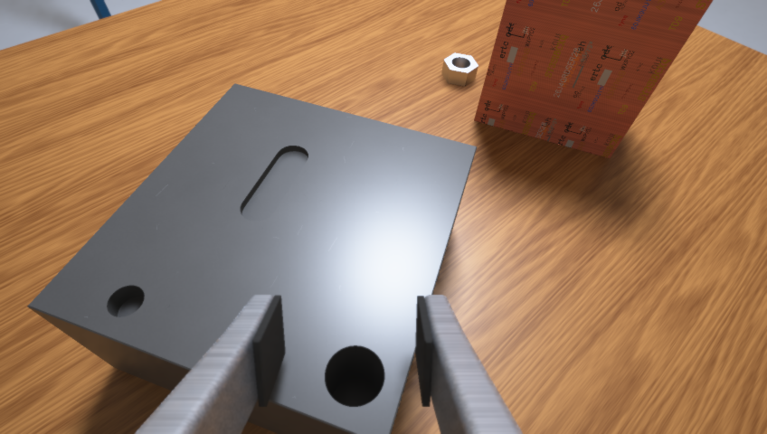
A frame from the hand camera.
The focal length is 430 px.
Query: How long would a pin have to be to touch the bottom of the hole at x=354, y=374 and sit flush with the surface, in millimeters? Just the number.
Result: 39
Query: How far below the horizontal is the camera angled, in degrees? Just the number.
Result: 53
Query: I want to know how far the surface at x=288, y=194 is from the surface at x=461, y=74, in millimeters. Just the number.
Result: 223
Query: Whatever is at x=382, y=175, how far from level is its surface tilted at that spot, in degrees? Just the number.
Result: 0
